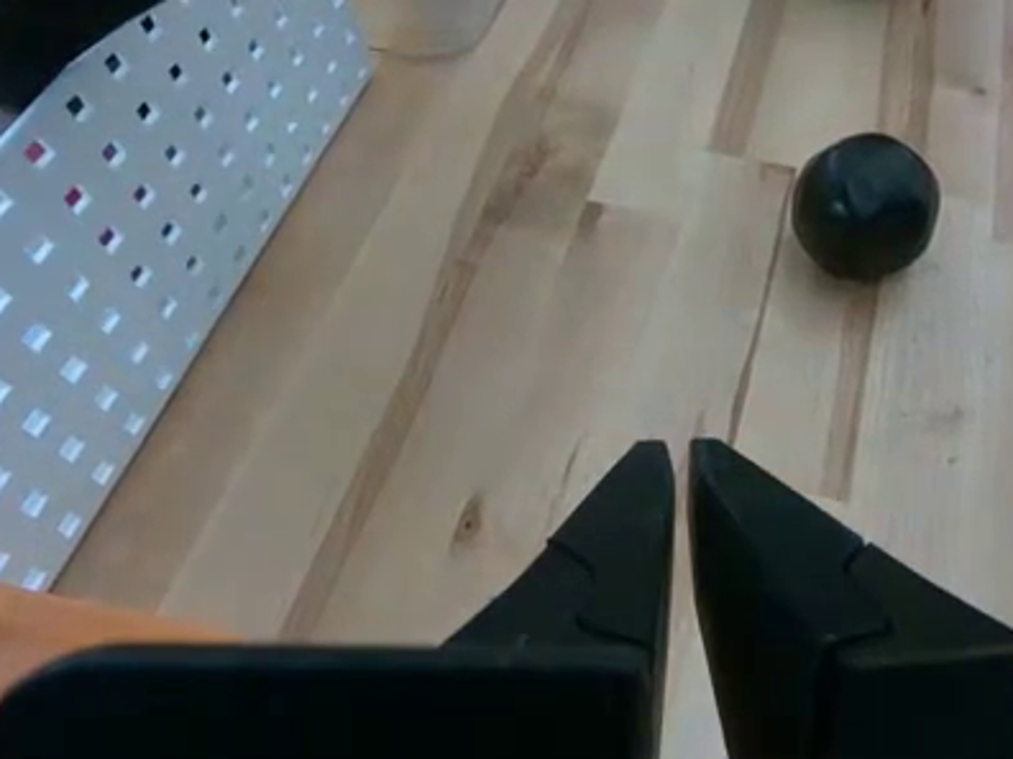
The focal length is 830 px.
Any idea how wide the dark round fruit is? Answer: 5.5 cm
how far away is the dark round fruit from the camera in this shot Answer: 31.1 cm
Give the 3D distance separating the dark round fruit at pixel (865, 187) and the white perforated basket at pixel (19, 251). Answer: 28.0 cm
